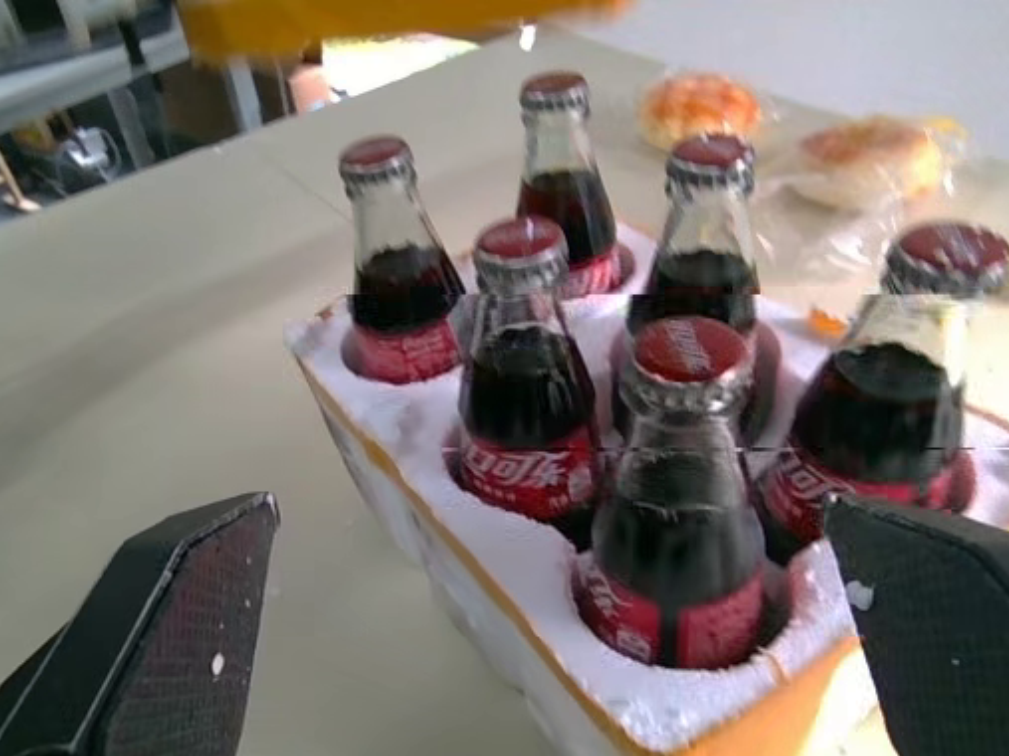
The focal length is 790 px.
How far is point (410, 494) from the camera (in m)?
0.28
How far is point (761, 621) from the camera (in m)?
0.22
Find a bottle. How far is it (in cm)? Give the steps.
Pixel: (408, 287)
Endpoints: (397, 137), (407, 382)
Span in the image = √((407 − 397)² + (382 − 137)²) = 245 px
Real span ≈ 9.5 cm
Distance = focal length × real span / span in the image = 790 × 9.5 / 245 = 30.6 cm
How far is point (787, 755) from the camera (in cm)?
25.4
